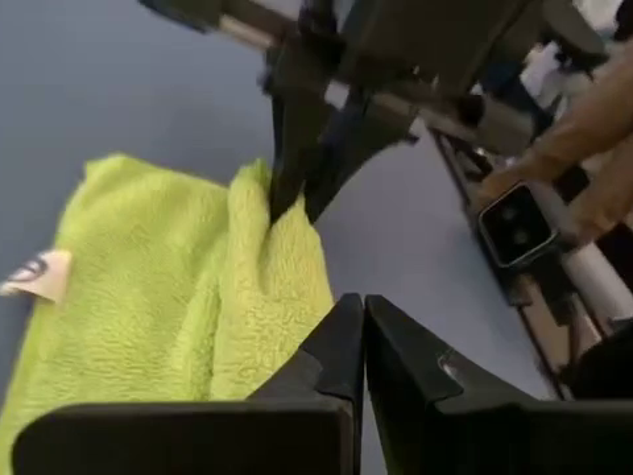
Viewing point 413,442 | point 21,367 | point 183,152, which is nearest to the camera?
point 413,442

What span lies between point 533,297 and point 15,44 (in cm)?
35.0

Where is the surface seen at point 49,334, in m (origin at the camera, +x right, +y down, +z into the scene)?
(-0.100, 0.036, 0.160)

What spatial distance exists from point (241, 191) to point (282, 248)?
0.036 metres

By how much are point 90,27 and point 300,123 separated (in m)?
0.166

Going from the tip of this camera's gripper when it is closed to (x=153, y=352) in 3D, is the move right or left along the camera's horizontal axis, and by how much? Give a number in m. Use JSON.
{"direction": "left", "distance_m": 0.077}

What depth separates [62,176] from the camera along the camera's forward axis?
20.4 centimetres

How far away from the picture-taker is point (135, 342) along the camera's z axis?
169 millimetres

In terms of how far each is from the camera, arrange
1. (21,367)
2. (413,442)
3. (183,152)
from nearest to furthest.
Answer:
(413,442) → (21,367) → (183,152)

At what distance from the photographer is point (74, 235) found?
0.183m

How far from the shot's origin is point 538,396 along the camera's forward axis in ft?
0.851

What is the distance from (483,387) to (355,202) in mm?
228

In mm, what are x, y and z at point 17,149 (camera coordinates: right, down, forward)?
(-140, -41, 201)

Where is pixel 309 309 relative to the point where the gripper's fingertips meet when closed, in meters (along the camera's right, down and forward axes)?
(-0.015, 0.013, 0.087)

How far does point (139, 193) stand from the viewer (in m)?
0.207

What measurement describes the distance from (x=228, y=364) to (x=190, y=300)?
0.041 meters

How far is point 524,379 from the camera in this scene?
0.862ft

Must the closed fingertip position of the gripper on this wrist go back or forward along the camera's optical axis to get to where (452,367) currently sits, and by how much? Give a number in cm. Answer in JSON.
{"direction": "back", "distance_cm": 4.2}

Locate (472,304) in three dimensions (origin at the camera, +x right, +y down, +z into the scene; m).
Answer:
(0.103, 0.044, 0.280)

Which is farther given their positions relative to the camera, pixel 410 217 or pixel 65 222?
pixel 410 217

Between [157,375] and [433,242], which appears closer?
[157,375]

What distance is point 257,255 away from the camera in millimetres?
203

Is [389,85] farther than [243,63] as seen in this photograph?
No

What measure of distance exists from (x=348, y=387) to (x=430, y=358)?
0.055ft

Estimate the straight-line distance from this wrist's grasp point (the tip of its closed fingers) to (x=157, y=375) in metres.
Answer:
0.098

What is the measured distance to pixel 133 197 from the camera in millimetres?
204

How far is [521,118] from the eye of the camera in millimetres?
209
